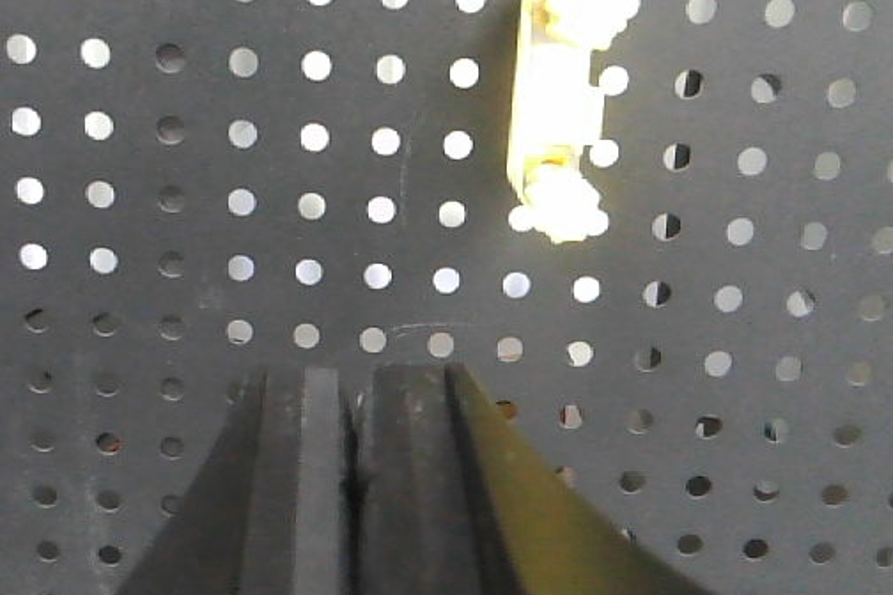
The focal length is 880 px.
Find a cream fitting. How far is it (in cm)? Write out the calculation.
Location: (562, 107)
Edge pixels: (510, 98), (603, 111)
Size in pixels = √((603 − 510)² + (111 − 98)²) = 94 px
True size ≈ 1.9 cm
Depth = focal length × true size / size in pixels = 880 × 1.9 / 94 = 17.8 cm
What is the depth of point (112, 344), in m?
0.203
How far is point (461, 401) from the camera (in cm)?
10.1
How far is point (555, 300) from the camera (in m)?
0.198
